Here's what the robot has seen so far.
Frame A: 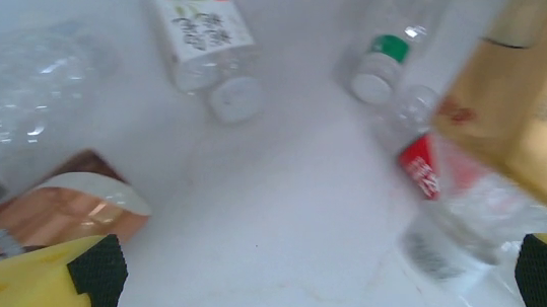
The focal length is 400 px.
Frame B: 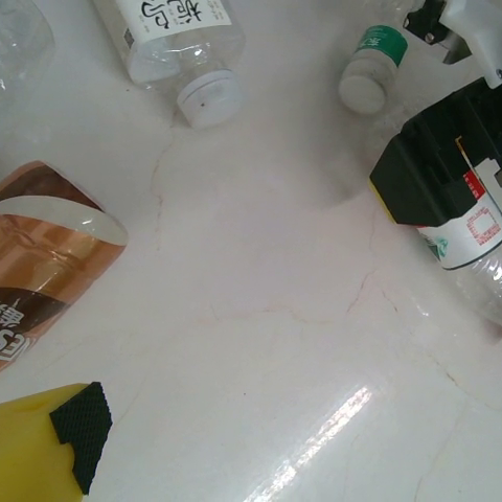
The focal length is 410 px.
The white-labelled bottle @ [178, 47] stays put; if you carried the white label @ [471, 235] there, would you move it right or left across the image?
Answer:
left
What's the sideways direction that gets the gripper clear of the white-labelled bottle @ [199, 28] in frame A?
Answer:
right
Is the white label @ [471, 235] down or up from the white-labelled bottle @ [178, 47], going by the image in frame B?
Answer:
down
